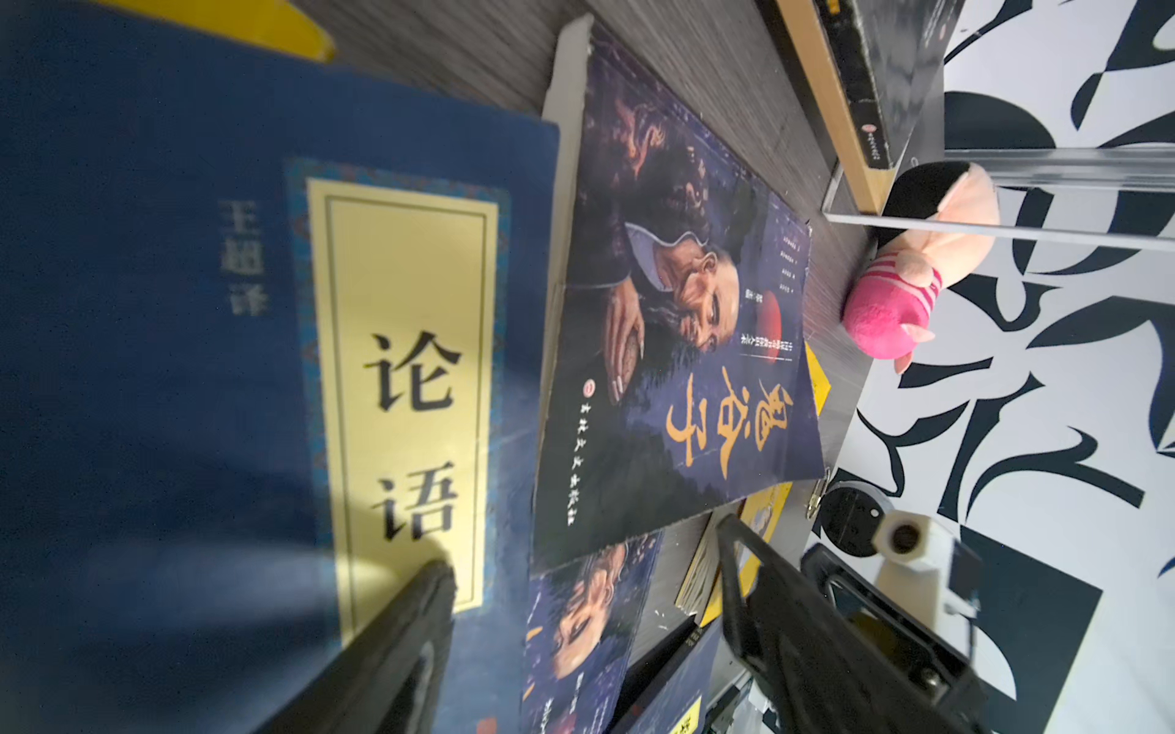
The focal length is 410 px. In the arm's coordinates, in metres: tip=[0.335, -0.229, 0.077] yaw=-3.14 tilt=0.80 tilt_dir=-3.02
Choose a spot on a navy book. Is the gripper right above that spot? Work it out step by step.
Navy book: at (407, 355)
Spot straight below the gripper: (540, 535)
Offset right in the image ≈ -0.023 m
Offset up in the image ≈ 0.052 m
Image right, in the arm's axes = (cos(yaw), sin(yaw)) = (cos(-3.14), sin(-3.14)) = (-1.000, -0.002)
Image up, in the arm's axes = (-sin(yaw), cos(yaw)) = (0.002, -1.000)
Move = offset right × image right + offset up × image up = -0.023 × (-1.000, -0.002) + 0.052 × (0.002, -1.000) = (0.023, -0.052) m
Goal = tip + move = (0.335, -0.229) + (0.023, -0.052) = (0.358, -0.281) m
Distance to move = √(0.023² + (-0.052)²) = 0.057 m
Lined up (within 0.02 m)? 0.057 ≥ 0.02, so no
